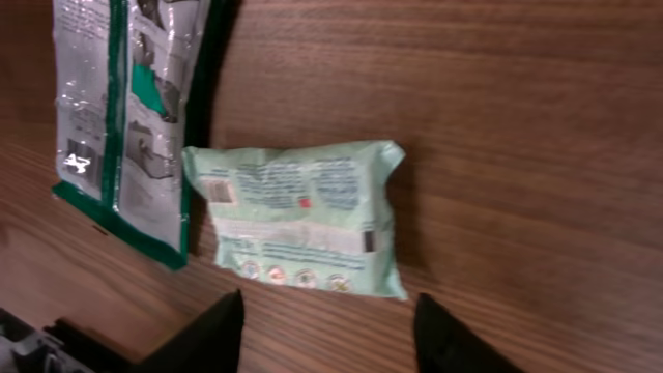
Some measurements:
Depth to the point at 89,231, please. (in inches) It's roughly 12.5 inches from the lens.
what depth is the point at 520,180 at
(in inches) Around 5.6 inches.
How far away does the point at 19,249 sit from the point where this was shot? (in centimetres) Estimated at 40.7 centimetres.
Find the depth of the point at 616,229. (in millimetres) About 133 millimetres from the camera.
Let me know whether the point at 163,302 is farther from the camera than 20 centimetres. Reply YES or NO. YES
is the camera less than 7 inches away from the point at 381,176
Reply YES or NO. YES
